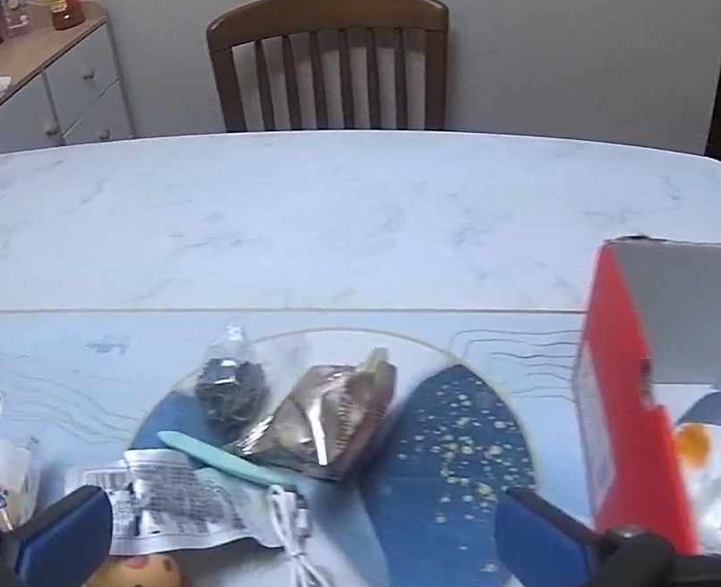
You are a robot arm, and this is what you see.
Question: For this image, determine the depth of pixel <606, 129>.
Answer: roughly 52.6 inches

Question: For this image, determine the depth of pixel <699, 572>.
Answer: roughly 3.0 inches

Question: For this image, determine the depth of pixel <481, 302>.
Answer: roughly 19.0 inches

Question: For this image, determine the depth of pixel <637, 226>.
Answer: roughly 22.0 inches

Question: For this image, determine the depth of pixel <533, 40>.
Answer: roughly 48.4 inches

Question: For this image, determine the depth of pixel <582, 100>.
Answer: roughly 51.1 inches

